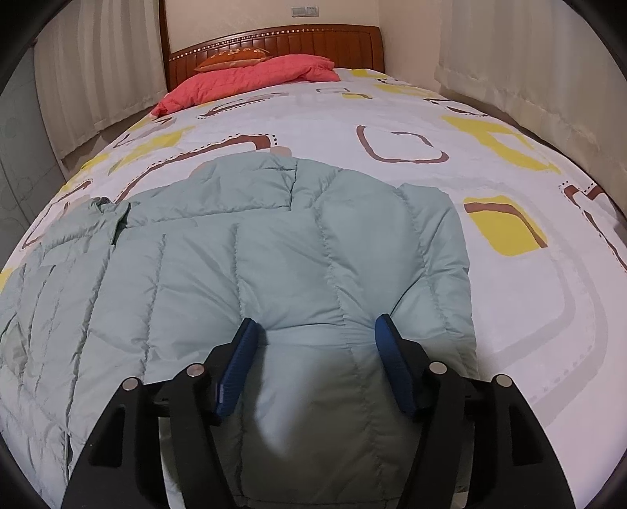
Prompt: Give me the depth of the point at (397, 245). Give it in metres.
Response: 0.120 metres

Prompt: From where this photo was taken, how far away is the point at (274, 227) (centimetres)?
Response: 14.1 centimetres

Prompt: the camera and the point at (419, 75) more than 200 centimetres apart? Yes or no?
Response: no

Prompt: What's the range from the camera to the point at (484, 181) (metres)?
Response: 0.216 metres

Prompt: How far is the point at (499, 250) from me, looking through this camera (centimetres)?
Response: 14.9 centimetres

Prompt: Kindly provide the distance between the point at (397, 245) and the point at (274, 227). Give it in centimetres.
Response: 7.2 centimetres

